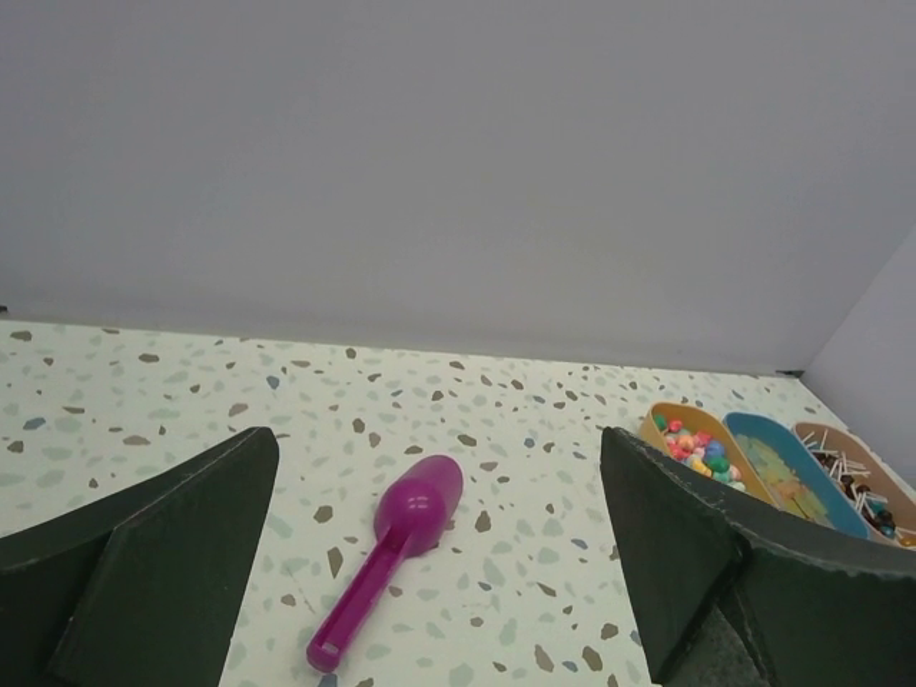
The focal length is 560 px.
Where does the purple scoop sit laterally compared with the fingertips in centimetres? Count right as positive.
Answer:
-3.0
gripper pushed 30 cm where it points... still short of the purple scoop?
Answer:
no
